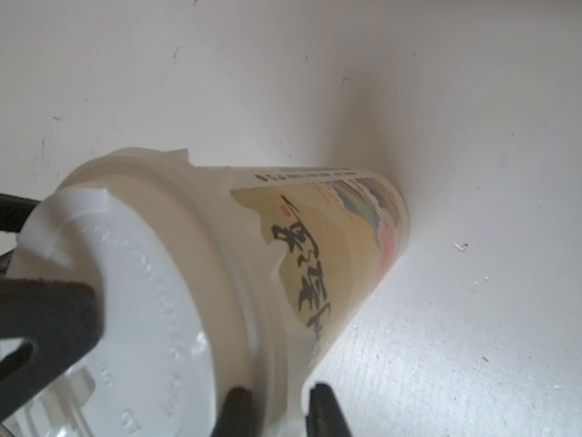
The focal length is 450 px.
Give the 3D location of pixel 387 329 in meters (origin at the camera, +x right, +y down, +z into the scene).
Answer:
(0.055, 0.057, 0.267)

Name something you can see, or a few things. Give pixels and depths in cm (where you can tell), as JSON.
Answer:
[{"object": "cup", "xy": [318, 245]}, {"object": "paper", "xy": [199, 182]}, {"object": "lid", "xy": [156, 361], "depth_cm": 11.3}]

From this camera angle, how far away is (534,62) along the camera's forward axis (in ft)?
0.694

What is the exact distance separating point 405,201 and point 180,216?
0.167m

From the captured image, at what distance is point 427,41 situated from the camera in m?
0.232

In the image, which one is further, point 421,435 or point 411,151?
point 421,435

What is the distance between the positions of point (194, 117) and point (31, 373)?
229mm

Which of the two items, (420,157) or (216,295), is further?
(420,157)

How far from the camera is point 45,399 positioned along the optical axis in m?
0.131

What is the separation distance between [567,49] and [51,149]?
0.399m

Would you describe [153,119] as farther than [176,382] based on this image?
Yes

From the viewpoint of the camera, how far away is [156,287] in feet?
0.358

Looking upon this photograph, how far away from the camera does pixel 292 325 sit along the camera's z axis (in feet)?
0.384

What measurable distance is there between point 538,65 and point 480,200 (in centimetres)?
6.6

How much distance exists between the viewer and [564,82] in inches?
8.17

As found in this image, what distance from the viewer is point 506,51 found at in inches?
8.51

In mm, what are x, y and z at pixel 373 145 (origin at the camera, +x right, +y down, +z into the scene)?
(47, -40, 254)

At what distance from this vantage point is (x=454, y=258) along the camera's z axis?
0.797 feet
